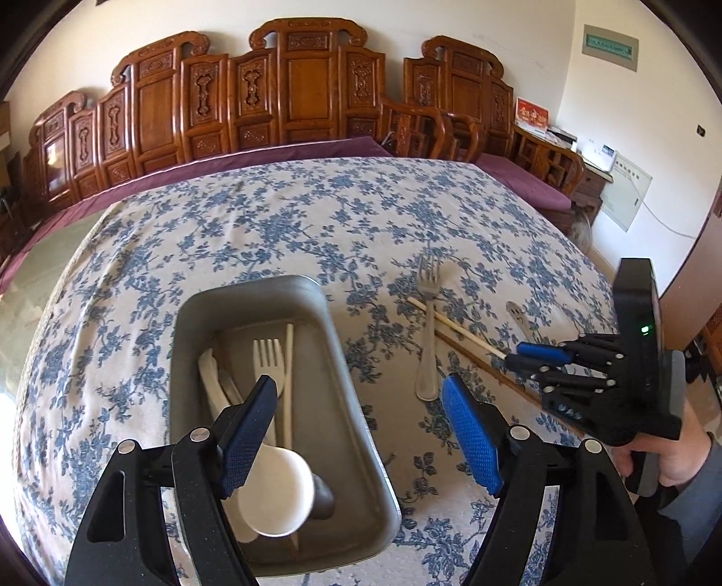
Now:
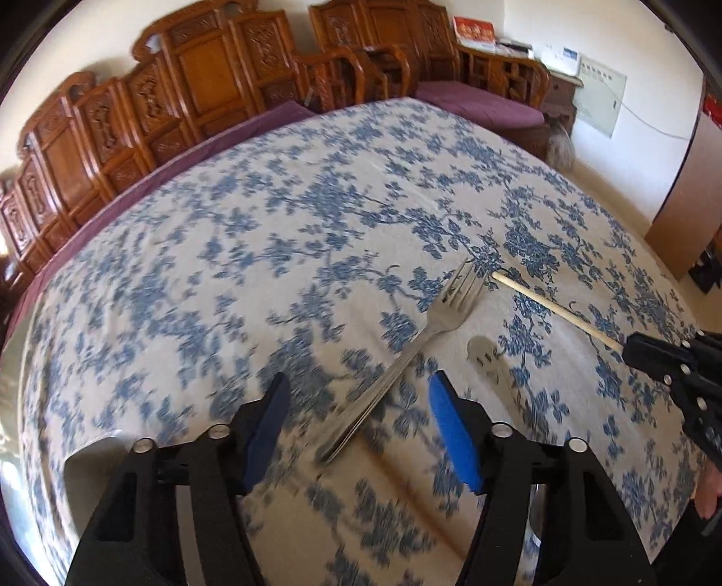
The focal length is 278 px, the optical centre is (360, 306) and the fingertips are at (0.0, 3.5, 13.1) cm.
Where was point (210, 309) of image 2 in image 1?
[348, 247]
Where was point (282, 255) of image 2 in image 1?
[399, 233]
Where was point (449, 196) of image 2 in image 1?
[498, 234]
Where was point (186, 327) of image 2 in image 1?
[325, 251]
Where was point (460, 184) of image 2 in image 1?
[504, 230]
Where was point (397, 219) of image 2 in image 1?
[467, 237]
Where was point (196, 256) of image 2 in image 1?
[328, 216]
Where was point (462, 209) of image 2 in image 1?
[505, 243]
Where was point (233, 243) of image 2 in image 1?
[360, 217]
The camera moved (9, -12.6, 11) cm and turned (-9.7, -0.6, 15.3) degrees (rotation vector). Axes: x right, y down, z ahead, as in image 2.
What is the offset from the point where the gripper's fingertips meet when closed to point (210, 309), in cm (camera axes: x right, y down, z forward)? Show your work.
Same point in image 1: (348, 247)
Lens distortion: too large to triangulate
Depth by eye ≈ 21.7 cm
Right of the camera ≈ -13.0 cm
Down from the camera ≈ 0.3 cm
From the fingertips = (right, down, depth) - fingertips = (-13.0, 0.3, 21.7) - (0.0, 3.5, 13.1) = (-13.0, -3.2, 8.6) cm
Between the fingers? no
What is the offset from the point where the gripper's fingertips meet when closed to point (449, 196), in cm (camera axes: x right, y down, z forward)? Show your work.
Same point in image 1: (498, 234)
Lens distortion: too large to triangulate
Depth by eye ≈ 26.7 cm
Right of the camera ≈ 9.4 cm
Down from the camera ≈ -11.6 cm
From the fingertips = (right, down, depth) - fingertips = (9.4, -11.6, 26.7) - (0.0, 3.5, 13.1) = (9.4, -15.1, 13.6) cm
Between the fingers? no
